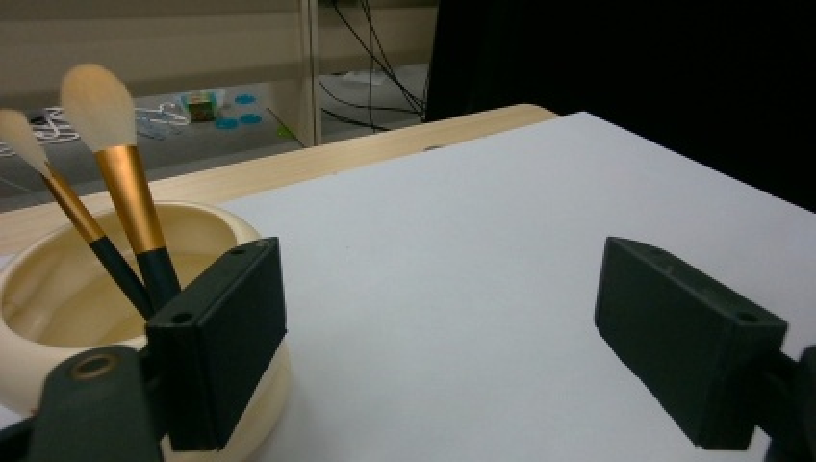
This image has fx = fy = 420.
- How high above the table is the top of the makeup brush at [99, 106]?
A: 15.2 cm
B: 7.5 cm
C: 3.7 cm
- A: 15.2 cm
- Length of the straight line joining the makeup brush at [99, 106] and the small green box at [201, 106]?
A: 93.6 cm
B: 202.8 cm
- B: 202.8 cm
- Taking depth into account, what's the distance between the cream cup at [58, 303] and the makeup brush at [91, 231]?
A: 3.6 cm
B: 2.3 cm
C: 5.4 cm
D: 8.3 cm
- A: 3.6 cm
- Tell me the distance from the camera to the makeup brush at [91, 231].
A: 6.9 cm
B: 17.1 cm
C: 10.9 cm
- B: 17.1 cm
